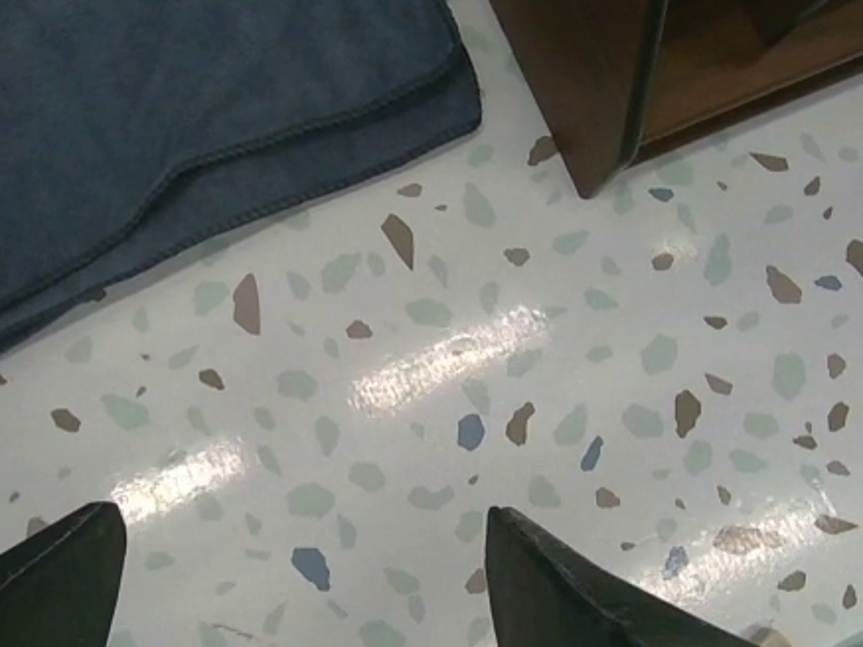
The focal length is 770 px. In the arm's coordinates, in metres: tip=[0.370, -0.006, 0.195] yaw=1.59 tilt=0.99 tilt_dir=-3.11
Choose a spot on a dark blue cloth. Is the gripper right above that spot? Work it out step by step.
Dark blue cloth: pixel (91, 93)
Where the gripper would land: (329, 514)
Error right in the image ≈ -0.104 m
Error up in the image ≈ 0.184 m
Image right, in the arm's axes = (cos(yaw), sin(yaw)) = (cos(1.59), sin(1.59)) = (-0.019, 1.000)
Image up, in the arm's axes = (-sin(yaw), cos(yaw)) = (-1.000, -0.019)
Move = error right * image right + error up * image up = -0.104 * (-0.019, 1.000) + 0.184 * (-1.000, -0.019) = (-0.182, -0.107) m
Goal = tip + move = (0.370, -0.006) + (-0.182, -0.107) = (0.188, -0.113) m
Distance to move = sqrt((-0.182)^2 + (-0.107)^2) = 0.211 m
Lined up (within 0.02 m)? 0.211 >= 0.02, so no
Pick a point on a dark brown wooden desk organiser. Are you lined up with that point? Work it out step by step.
Dark brown wooden desk organiser: pixel (658, 28)
Where the gripper would land: (329, 514)
Error right in the image ≈ 0.112 m
Error up in the image ≈ 0.160 m
Image right, in the arm's axes = (cos(yaw), sin(yaw)) = (cos(1.59), sin(1.59)) = (-0.019, 1.000)
Image up, in the arm's axes = (-sin(yaw), cos(yaw)) = (-1.000, -0.019)
Move = error right * image right + error up * image up = 0.112 * (-0.019, 1.000) + 0.160 * (-1.000, -0.019) = (-0.162, 0.109) m
Goal = tip + move = (0.370, -0.006) + (-0.162, 0.109) = (0.208, 0.103) m
Distance to move = sqrt((-0.162)^2 + 0.109^2) = 0.195 m
Lined up (within 0.02 m)? 0.195 >= 0.02, so no
